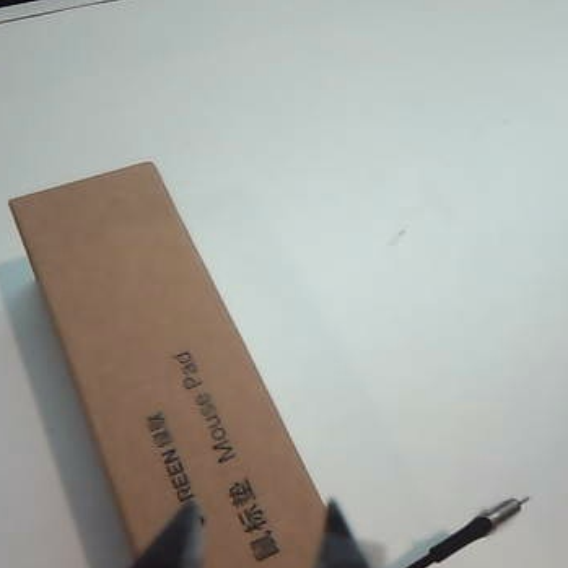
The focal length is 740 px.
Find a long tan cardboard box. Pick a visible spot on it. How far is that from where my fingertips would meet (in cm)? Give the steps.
Where the fingertips would meet: at (262, 530), depth ~ 9.5 cm
Long tan cardboard box: at (184, 420), depth ~ 28.0 cm
Forward = object depth - fingertip depth = 28.0 - 9.5 = 18.5 cm
Right of the fingertips ~ -4.7 cm
Down from the fingertips ~ 3.2 cm
Distance = sqrt(forward**2 + right**2 + down**2) = sqrt(18.5**2 + (-4.7)**2 + 3.2**2) = 19.4 cm
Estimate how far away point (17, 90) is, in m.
0.46
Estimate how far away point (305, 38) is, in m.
0.53
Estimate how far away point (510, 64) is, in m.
0.54
